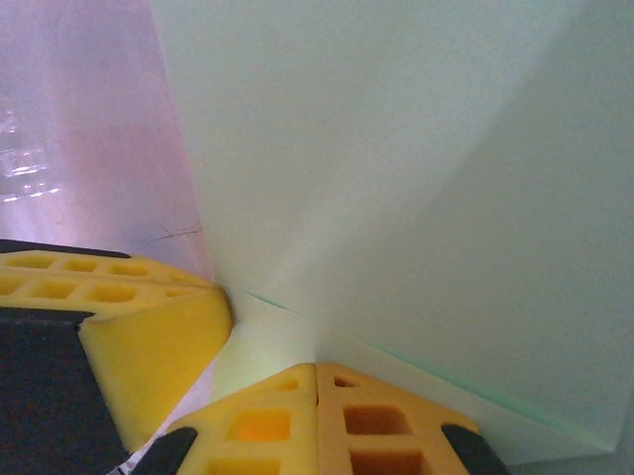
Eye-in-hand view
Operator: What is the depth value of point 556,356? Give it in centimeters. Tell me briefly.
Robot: 5.4 cm from the camera.
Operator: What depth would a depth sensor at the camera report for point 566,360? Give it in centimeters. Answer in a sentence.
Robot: I'd say 5.3 cm.
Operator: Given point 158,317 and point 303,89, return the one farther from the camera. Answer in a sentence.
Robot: Point 158,317 is the farther one.
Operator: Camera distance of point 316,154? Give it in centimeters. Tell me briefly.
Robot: Somewhere near 7.3 cm.
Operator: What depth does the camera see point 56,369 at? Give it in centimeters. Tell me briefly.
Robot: Close to 7.8 cm.
